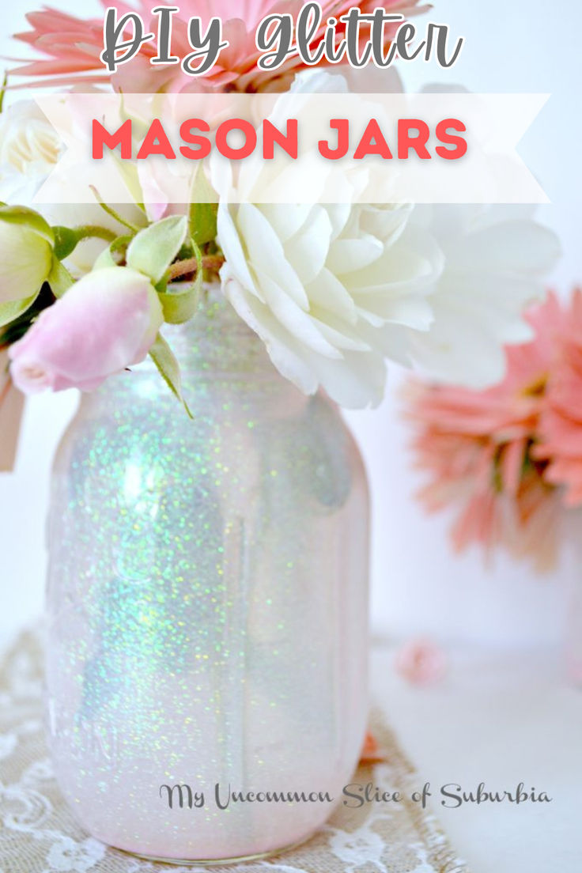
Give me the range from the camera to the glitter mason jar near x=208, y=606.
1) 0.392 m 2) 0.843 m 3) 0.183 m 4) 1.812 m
1

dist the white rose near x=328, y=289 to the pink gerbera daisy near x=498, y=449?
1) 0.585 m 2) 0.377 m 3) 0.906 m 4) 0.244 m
4

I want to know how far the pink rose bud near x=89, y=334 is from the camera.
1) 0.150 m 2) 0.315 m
2

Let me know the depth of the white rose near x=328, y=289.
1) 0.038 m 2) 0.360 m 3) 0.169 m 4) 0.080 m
2

